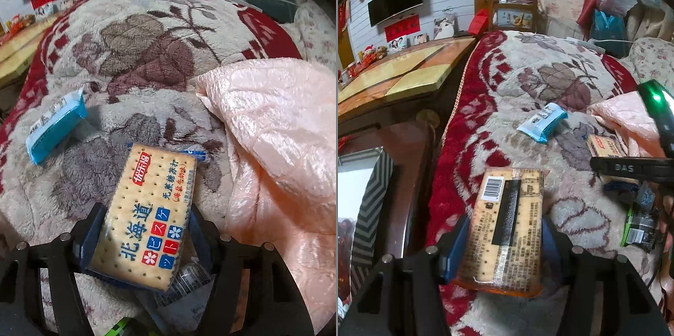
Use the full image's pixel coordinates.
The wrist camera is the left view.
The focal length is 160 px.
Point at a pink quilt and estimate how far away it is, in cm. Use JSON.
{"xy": [275, 129], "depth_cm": 7.0}
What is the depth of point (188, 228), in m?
0.103
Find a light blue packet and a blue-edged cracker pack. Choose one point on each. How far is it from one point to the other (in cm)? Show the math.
Light blue packet: pixel (56, 129), depth: about 12.6 cm
Blue-edged cracker pack: pixel (159, 176), depth: about 11.8 cm
Offset across the image: about 10.0 cm
Depth offset = 12.6 - 11.8 = 0.8 cm
Total distance = sqrt(offset across the image^2 + depth offset^2) = sqrt(10.0^2 + 0.8^2) = 10.0 cm
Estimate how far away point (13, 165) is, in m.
0.138
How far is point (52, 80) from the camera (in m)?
0.198
